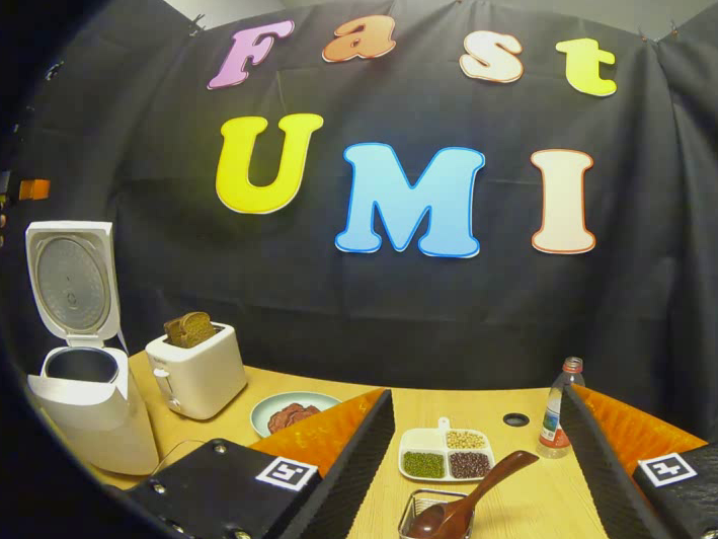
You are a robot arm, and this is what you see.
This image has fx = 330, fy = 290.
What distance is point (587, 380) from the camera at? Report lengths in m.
0.635 m.
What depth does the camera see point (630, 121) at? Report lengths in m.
0.587 m.
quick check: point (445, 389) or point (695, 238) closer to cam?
Point (695, 238).
